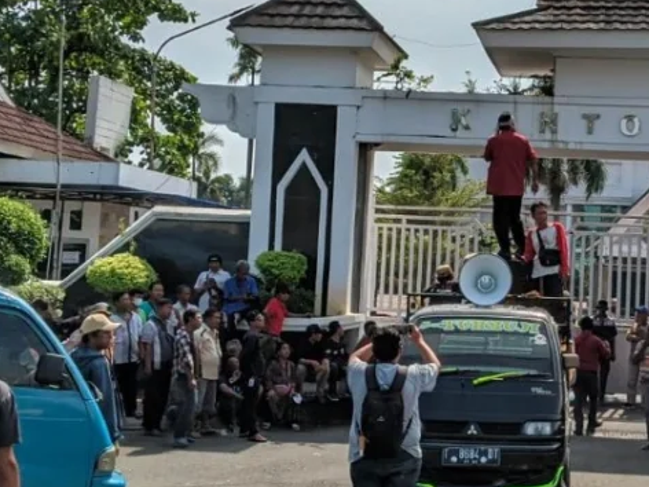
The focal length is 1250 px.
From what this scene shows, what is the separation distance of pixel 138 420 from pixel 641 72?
28.5ft

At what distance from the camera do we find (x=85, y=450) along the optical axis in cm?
838

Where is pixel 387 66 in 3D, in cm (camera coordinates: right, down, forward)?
(96, -273, 1924)

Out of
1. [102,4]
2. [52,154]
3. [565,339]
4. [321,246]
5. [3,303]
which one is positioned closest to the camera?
[3,303]

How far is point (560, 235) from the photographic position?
51.4ft

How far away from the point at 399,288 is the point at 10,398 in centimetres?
1350

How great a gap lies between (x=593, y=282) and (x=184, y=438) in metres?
6.62

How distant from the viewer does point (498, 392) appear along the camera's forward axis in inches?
432

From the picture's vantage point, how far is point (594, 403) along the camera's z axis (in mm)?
15821

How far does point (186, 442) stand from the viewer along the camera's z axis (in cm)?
1473

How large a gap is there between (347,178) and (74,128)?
21.4m

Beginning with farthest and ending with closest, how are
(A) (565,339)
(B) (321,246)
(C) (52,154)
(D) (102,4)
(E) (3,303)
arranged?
(D) (102,4), (C) (52,154), (B) (321,246), (A) (565,339), (E) (3,303)

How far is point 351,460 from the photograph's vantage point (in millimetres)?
8590

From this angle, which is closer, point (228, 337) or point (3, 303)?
point (3, 303)

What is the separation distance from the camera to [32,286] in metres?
18.3

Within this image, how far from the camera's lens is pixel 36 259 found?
1934 cm

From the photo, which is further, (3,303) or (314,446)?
(314,446)

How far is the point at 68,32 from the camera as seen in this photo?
121ft

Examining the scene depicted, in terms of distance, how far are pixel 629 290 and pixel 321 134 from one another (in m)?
5.08

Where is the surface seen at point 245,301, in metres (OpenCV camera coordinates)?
(-1.03, 0.77, 16.94)

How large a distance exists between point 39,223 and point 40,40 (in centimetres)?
1889

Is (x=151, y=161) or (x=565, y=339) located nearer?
(x=565, y=339)

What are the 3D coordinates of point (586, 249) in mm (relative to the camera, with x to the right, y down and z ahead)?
(3872, 100, 18230)
